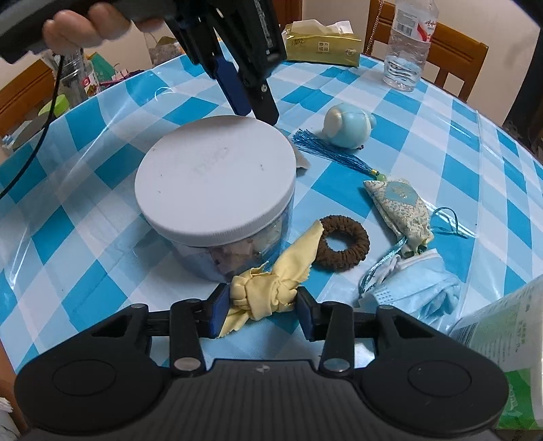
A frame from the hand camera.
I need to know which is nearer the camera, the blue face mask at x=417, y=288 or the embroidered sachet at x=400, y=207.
blue face mask
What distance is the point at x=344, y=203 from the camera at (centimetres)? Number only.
21.1
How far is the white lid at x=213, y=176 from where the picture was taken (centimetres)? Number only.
13.6
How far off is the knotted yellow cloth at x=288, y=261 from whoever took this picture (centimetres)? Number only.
14.7
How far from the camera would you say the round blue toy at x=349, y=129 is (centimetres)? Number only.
21.3
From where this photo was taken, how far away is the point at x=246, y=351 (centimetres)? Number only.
15.4
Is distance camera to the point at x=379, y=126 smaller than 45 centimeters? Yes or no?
Yes.
